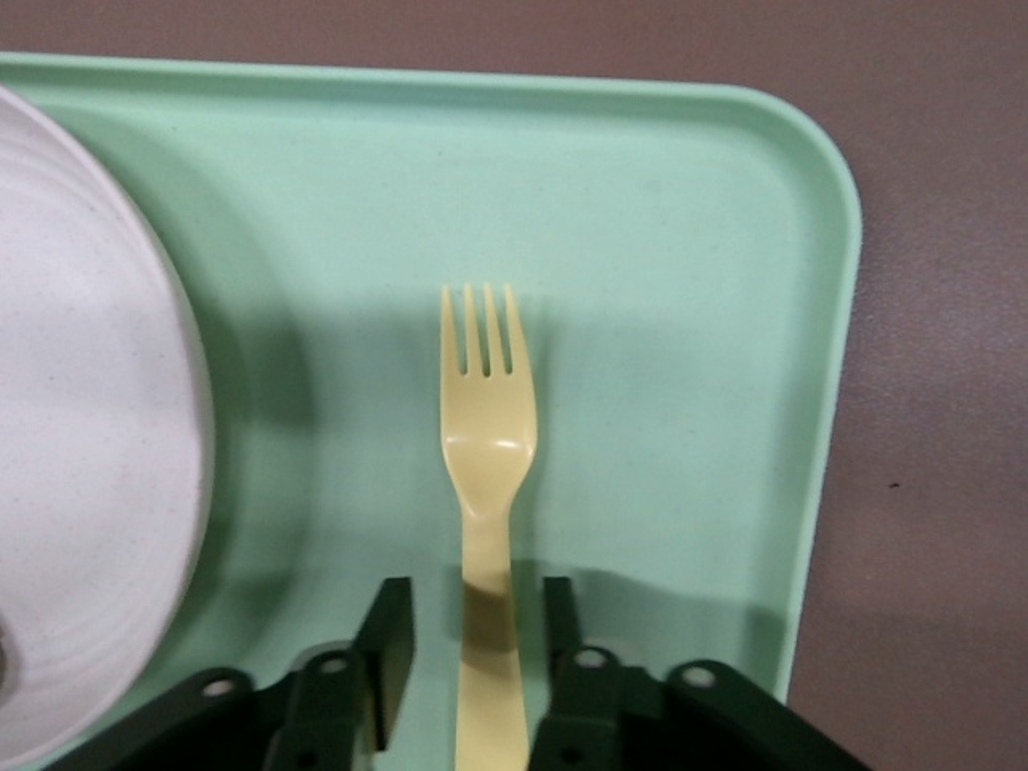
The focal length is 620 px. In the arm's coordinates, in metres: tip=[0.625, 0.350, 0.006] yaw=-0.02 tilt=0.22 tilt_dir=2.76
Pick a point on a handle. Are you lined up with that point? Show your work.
Handle: pixel (489, 603)
Going straight down, the gripper lands at: (477, 614)
Offset right in the image ≈ 0.007 m
Offset up in the image ≈ 0.009 m
Image right, in the arm's axes = (cos(yaw), sin(yaw)) = (cos(-0.02), sin(-0.02)) = (1.000, -0.020)
Image up, in the arm's axes = (-sin(yaw), cos(yaw)) = (0.020, 1.000)
Move = offset right · image right + offset up · image up = 0.007 · (1.000, -0.020) + 0.009 · (0.020, 1.000) = (0.007, 0.009) m
Target = tip + move = (0.625, 0.350) + (0.007, 0.009) = (0.632, 0.359) m
Distance to move = √(0.007² + 0.009²) = 0.011 m
Lined up (within 0.02 m)? 0.011 < 0.02, so yes
